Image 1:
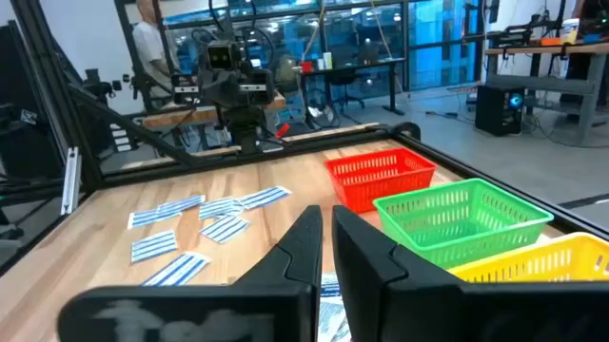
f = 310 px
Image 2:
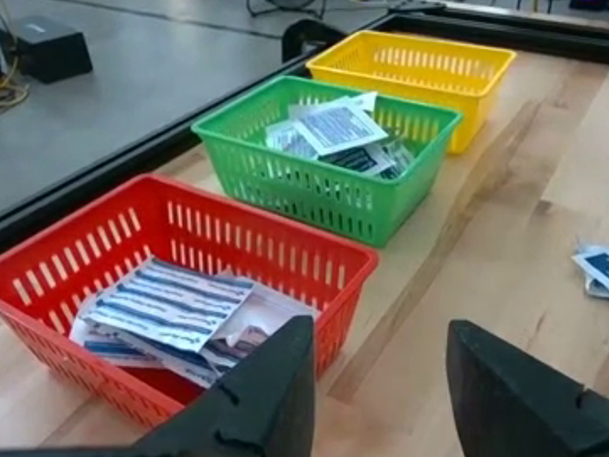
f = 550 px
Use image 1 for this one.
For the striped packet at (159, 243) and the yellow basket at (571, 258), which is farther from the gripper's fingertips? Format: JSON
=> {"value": "striped packet"}
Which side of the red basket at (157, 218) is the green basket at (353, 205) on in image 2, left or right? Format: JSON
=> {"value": "right"}
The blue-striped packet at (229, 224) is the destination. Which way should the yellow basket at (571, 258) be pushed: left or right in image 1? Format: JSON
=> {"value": "left"}
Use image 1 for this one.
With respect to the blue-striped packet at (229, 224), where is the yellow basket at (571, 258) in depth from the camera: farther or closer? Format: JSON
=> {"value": "closer"}
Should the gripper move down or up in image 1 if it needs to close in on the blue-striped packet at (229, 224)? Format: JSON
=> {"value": "down"}
